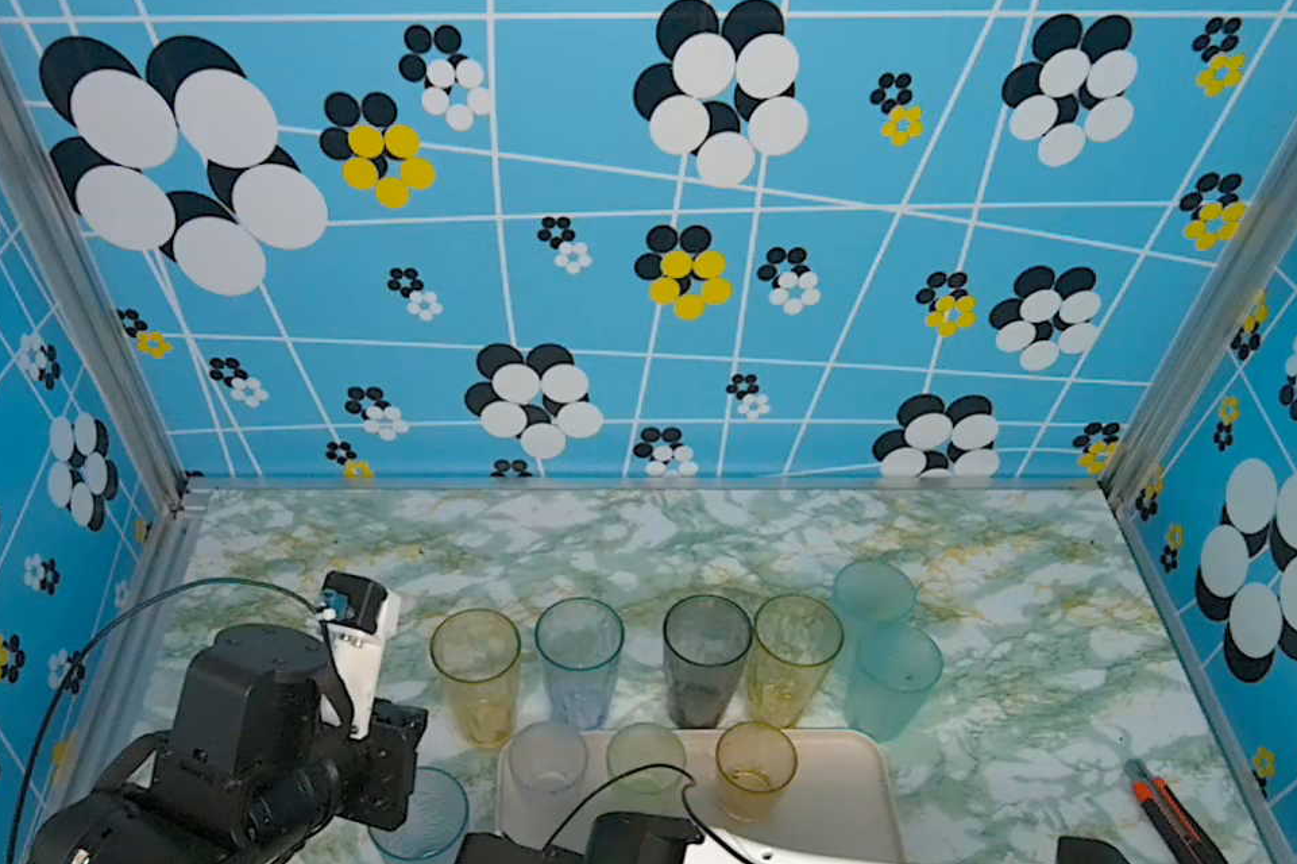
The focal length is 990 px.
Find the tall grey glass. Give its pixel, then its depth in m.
(706, 641), 0.978 m
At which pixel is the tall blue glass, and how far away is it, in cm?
(579, 639), 98.4 cm
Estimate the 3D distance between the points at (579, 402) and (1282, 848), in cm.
86.5
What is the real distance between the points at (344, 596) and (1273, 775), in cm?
95.8
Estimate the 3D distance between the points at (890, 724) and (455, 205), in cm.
67.8
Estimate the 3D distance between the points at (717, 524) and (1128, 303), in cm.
50.2
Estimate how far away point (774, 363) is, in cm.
113.6
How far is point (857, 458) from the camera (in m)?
1.26
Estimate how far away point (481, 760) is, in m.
0.99
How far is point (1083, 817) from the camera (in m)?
0.95
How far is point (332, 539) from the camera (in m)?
1.18
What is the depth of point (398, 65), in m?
0.89
